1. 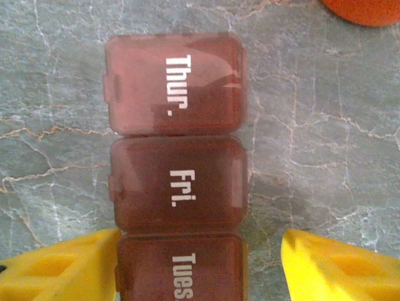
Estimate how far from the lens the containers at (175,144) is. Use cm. 7.0
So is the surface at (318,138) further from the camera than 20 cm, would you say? no
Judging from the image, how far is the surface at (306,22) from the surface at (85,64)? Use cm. 8.3
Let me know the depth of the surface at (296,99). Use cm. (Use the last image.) 9.2
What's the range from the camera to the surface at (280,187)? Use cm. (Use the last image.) 9.5
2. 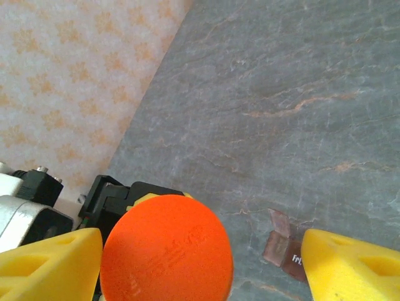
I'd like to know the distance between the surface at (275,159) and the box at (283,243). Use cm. 12.0
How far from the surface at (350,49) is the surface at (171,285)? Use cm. 39.6
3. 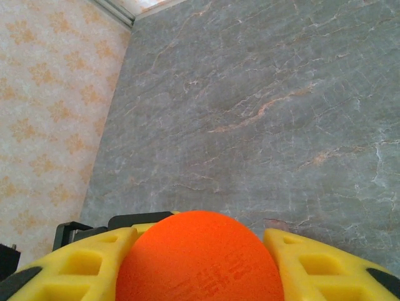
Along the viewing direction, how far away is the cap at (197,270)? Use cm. 6.9
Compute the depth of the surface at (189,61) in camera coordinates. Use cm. 50.6
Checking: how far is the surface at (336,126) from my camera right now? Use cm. 30.5
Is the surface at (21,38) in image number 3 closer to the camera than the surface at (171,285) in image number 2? no
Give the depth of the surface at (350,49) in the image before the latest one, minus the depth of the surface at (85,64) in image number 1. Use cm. 25.6
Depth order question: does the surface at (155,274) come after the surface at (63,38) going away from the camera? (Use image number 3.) no
